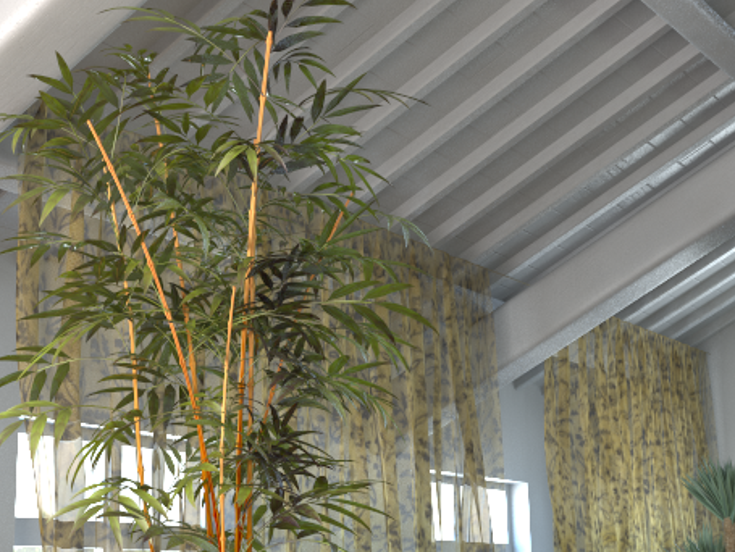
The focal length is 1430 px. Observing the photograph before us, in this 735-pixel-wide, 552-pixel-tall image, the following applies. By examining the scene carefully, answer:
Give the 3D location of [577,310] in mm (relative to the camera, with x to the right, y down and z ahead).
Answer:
(1102, 181, 7657)

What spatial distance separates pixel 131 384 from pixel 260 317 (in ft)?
17.7

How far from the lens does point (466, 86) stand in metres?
6.34

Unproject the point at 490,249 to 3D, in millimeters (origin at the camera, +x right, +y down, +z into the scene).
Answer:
(654, -145, 7748)

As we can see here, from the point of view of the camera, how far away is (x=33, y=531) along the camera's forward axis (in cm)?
603

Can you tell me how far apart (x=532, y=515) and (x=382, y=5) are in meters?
5.16

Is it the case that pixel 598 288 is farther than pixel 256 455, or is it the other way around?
pixel 598 288

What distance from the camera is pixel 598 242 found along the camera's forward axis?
7660 mm

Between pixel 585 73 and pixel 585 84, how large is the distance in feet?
0.17

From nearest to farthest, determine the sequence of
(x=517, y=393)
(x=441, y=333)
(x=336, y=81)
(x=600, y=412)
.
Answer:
(x=336, y=81), (x=517, y=393), (x=441, y=333), (x=600, y=412)

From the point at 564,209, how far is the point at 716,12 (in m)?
1.54

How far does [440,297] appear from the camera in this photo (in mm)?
11664

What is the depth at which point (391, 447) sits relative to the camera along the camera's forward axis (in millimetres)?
13194

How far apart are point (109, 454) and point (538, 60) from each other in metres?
3.07

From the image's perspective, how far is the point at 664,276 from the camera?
7667 millimetres

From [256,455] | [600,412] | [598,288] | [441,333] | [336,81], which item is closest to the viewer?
[256,455]

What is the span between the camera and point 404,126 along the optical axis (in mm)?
6416

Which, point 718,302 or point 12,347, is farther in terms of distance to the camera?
point 718,302

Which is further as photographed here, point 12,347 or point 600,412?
point 600,412

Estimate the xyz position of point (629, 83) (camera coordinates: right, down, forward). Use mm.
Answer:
(1249, -927, 6937)

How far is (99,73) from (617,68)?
3.80m

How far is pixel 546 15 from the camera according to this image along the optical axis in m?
6.12

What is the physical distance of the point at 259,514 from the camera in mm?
3985
